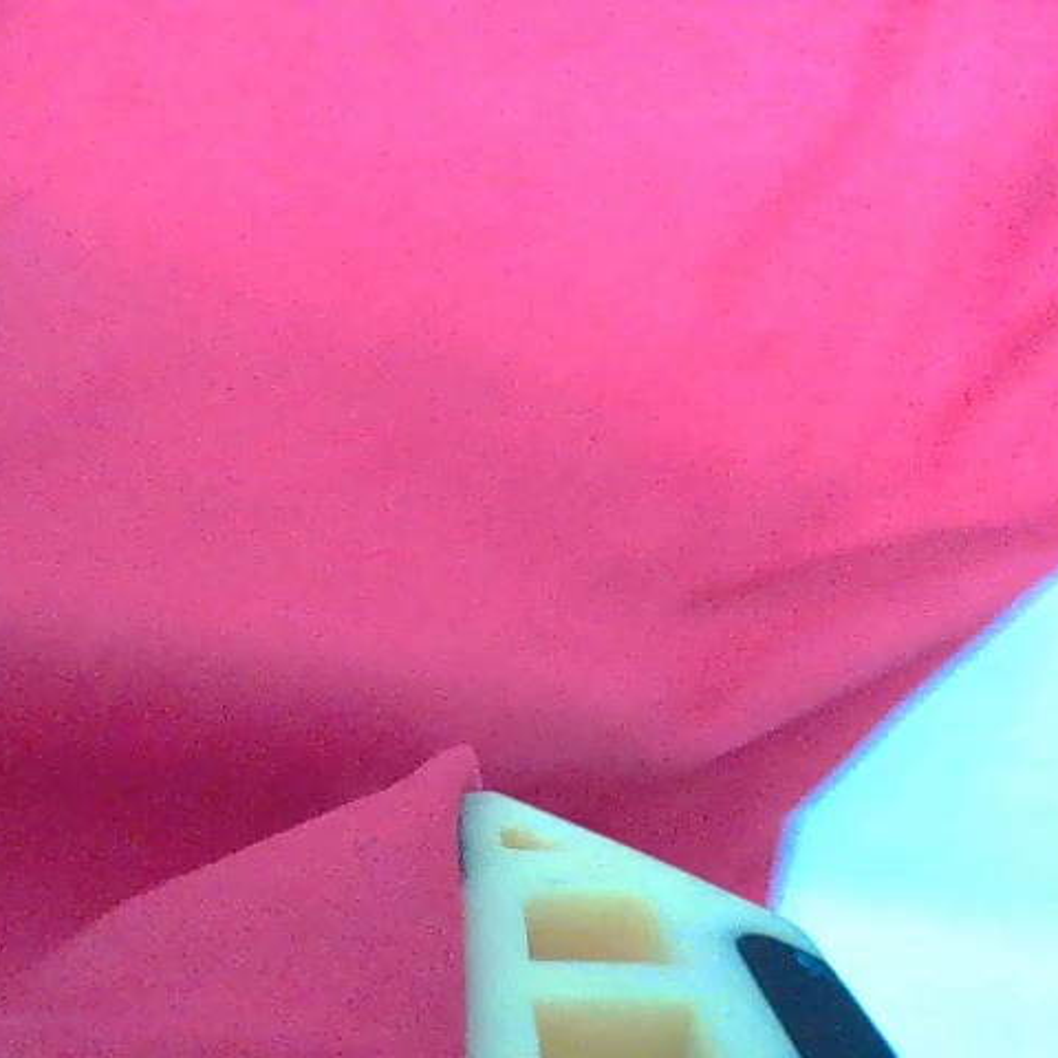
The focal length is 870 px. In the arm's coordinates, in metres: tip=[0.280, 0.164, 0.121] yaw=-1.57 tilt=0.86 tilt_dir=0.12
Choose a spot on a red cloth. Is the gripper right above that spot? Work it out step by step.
Red cloth: pixel (294, 413)
Spot straight below the gripper: (517, 857)
Offset right in the picture ≈ -0.060 m
Offset up in the picture ≈ 0.118 m
Picture right, in the arm's axes = (cos(yaw), sin(yaw)) = (cos(-1.57), sin(-1.57)) = (0.001, -1.000)
Picture up, in the arm's axes = (-sin(yaw), cos(yaw)) = (1.000, 0.001)
Move = offset right * picture right + offset up * picture up = -0.060 * (0.001, -1.000) + 0.118 * (1.000, 0.001) = (0.118, 0.060) m
Target = tip + move = (0.280, 0.164) + (0.118, 0.060) = (0.398, 0.224) m
Length of the move = sqrt(0.118^2 + 0.060^2) = 0.132 m
Lined up (within 0.02 m)? 0.132 >= 0.02, so no
